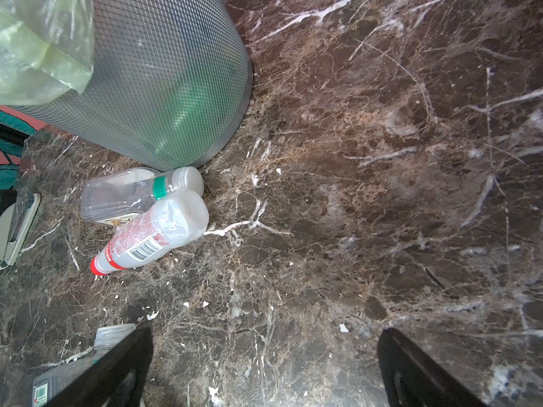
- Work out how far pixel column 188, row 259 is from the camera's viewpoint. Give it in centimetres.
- 27.9 centimeters
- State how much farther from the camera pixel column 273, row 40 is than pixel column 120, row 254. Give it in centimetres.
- 5.3 centimeters
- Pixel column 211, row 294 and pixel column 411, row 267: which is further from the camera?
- Pixel column 211, row 294
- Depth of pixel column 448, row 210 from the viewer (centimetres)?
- 18.5 centimeters
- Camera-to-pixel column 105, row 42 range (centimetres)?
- 16.3 centimeters
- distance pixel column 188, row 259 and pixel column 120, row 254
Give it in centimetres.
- 7.8 centimeters
